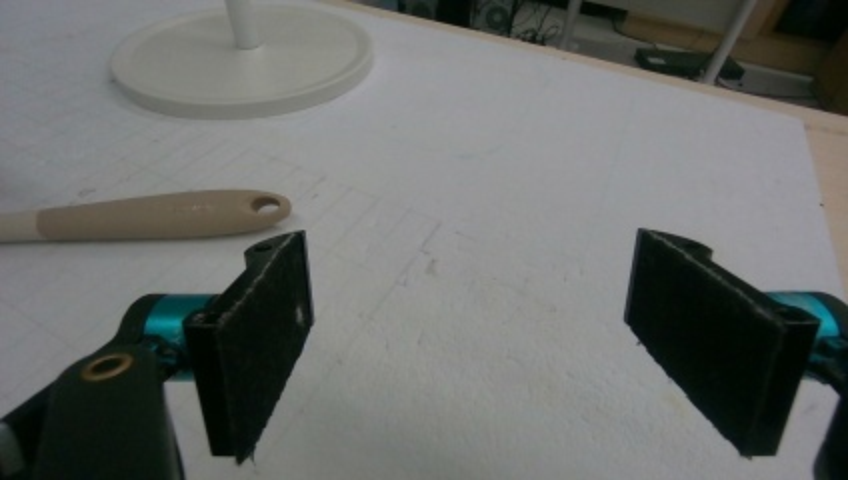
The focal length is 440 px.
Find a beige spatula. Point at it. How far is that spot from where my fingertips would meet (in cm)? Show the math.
Where the fingertips would meet: at (458, 265), depth ≈ 11.2 cm
Beige spatula: at (207, 213), depth ≈ 21.3 cm
Ahead = object depth - fingertip depth = 21.3 - 11.2 = 10.1 cm
Right of the fingertips ≈ -11.5 cm
Down from the fingertips ≈ -2.0 cm
Total distance = √(ahead² + right² + down²) = √(10.1² + (-11.5)² + (-2.0)²) = 15.4 cm
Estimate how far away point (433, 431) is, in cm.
15.6
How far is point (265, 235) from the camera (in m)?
0.22
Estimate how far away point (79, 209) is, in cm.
21.0
